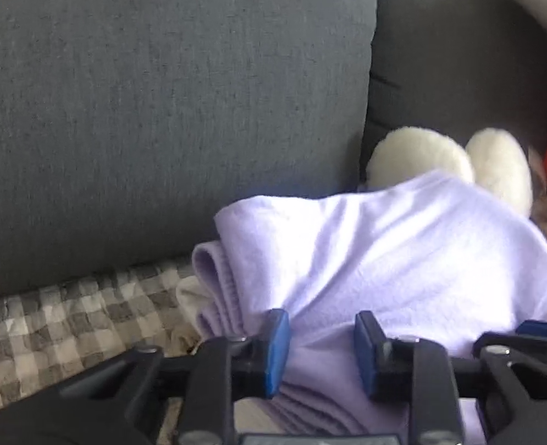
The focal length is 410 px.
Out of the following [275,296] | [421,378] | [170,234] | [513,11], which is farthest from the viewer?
[513,11]

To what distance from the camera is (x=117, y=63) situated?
267 millimetres

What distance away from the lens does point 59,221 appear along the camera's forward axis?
0.272m

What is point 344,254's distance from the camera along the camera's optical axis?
19.0 centimetres

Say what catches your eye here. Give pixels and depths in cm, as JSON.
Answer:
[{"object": "folded lilac cloth", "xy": [408, 245], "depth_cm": 20.1}]

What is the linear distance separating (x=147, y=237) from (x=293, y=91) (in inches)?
6.58

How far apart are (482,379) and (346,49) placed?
33.6cm

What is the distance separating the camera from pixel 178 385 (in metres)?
0.089

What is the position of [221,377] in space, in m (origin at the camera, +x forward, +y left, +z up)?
(0.083, 0.012, -0.033)

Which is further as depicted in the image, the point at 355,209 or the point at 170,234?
the point at 170,234

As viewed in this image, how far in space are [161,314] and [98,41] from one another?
200 mm

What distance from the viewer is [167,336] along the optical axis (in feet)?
0.859

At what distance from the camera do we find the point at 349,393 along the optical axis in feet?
0.390

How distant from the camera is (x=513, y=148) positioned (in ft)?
1.050

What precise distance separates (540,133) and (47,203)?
611 mm

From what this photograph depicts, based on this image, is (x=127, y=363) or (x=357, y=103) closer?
(x=127, y=363)

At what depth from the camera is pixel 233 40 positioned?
0.988ft

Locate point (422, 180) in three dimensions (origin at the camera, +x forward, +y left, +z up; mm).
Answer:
(256, -97, 27)
